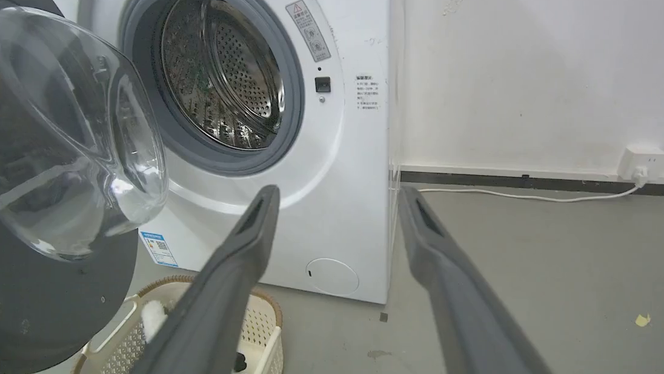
Q: I'm wondering how far the spot at (275, 15) is from the blue-and-white sticker near (159, 248).
A: around 24.3 inches
Q: How much distance separates the camera from the blue-and-white sticker near (159, 248)?
A: around 28.6 inches
Q: I need the actual distance from the spot at (595, 76) to the washing machine near (363, 203), not the on-screen one.
A: around 29.5 inches
Q: in the picture how much farther away the spot at (497, 90) is than the narrow grey warning label near (308, 30)
A: around 16.9 inches
Q: How far is the spot at (497, 90) located from the narrow grey warning label near (308, 30)?
A: around 26.0 inches
Q: Check which of the spot at (346, 142) and the spot at (535, 60) is farther from the camera.
A: the spot at (535, 60)
Q: dist the spot at (444, 110) to the spot at (535, 60)?
A: around 10.0 inches
